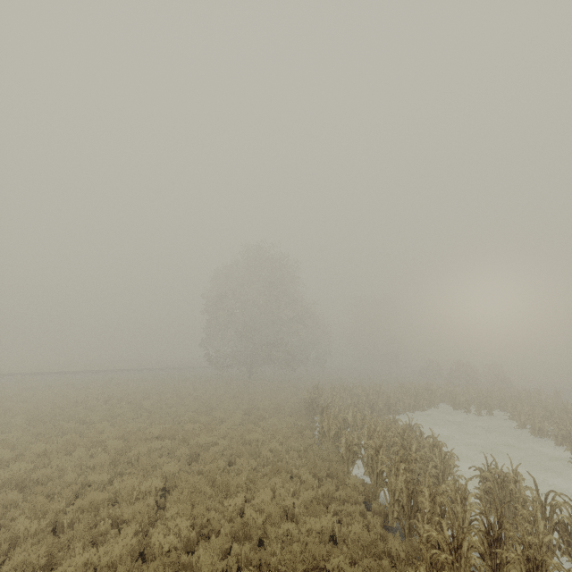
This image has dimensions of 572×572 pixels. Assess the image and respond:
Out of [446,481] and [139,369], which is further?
[139,369]

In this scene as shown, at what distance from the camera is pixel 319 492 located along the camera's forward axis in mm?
8672

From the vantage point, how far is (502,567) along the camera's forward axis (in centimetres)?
514

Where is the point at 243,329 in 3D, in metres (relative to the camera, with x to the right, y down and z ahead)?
(-4.90, 5.00, 33.00)

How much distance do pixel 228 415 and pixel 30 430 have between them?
9.63m

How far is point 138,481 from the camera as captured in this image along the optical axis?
8.88 metres

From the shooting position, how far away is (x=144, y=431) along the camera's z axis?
45.0ft

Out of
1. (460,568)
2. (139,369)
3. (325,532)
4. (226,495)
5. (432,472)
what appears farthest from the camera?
(139,369)

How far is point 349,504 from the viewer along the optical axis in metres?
8.13

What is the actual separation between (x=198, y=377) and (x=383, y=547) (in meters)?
31.4

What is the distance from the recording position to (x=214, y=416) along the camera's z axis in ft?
57.8

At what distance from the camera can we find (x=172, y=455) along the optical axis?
1137 cm

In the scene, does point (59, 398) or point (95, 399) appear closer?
point (95, 399)

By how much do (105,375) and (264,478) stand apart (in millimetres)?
31625

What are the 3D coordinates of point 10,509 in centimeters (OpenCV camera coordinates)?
(-732, 594, 759)

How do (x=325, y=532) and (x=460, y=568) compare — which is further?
(x=325, y=532)

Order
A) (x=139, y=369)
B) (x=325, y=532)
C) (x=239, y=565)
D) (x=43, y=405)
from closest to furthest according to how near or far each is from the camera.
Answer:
(x=239, y=565), (x=325, y=532), (x=43, y=405), (x=139, y=369)

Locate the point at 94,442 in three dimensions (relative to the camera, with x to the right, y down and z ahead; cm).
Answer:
(-814, 666, 1215)

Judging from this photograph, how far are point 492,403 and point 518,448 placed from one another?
9.14 m
